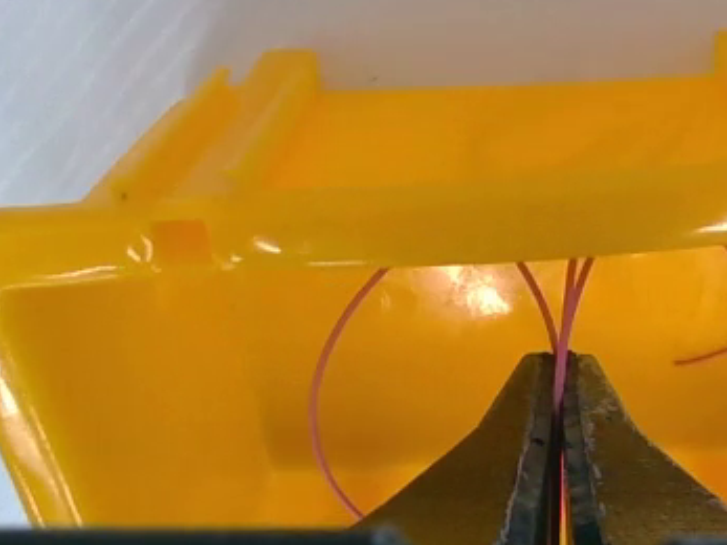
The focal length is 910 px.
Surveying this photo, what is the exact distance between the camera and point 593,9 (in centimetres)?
17.8

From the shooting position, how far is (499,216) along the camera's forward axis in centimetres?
11.8

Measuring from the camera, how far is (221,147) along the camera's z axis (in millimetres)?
159

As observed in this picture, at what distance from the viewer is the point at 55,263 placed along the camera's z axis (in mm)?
132

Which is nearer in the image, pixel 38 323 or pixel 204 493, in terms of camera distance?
pixel 38 323

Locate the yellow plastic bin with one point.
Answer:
(472,181)

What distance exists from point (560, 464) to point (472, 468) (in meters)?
0.012

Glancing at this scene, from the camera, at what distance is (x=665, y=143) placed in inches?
6.61

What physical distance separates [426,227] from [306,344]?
0.353 feet

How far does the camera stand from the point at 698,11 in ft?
0.572

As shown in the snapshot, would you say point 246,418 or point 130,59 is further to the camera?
point 246,418

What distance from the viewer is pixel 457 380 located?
0.222 meters

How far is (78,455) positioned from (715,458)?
0.148 m

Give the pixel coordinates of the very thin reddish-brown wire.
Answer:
[566, 317]

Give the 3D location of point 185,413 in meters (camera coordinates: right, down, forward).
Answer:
(-0.034, 0.028, 0.196)

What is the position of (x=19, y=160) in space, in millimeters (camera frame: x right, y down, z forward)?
(-71, -24, 215)

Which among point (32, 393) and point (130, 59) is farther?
point (130, 59)

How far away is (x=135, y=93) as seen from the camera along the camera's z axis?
204 mm

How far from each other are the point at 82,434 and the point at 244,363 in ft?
0.223
